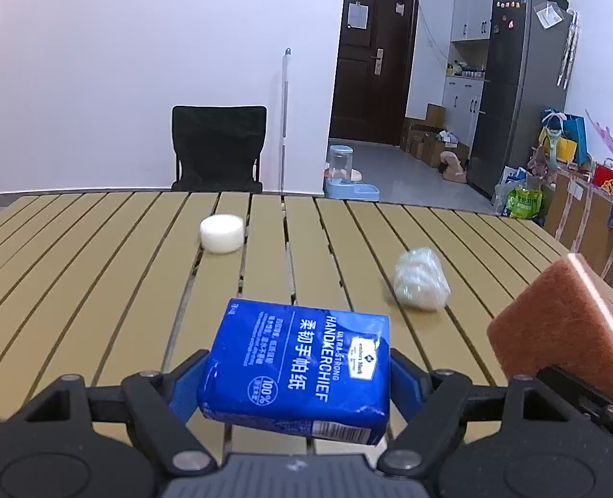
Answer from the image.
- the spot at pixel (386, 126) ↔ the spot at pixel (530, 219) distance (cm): 232
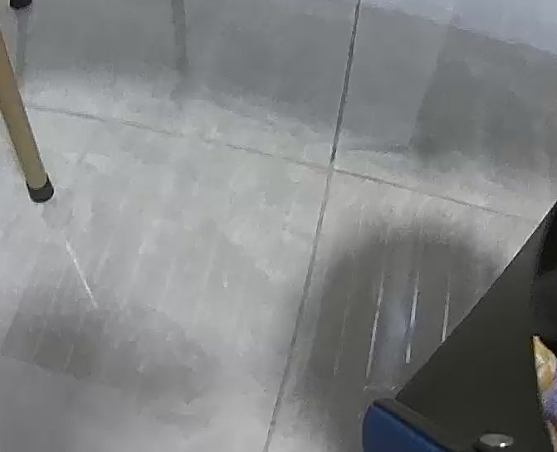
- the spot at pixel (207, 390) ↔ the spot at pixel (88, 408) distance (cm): 10
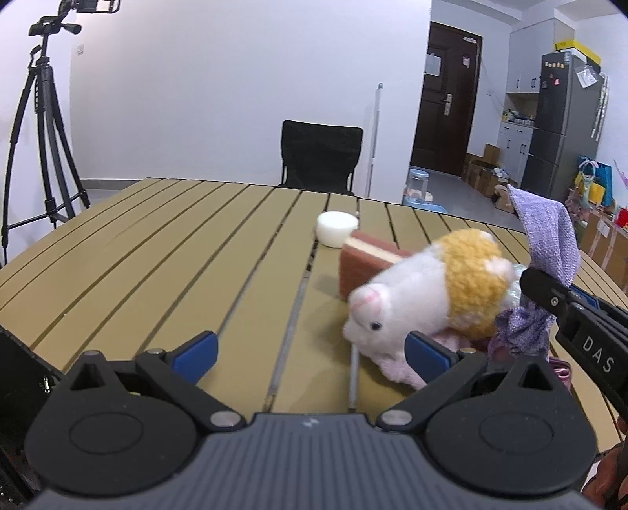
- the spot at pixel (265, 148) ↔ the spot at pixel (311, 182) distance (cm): 63
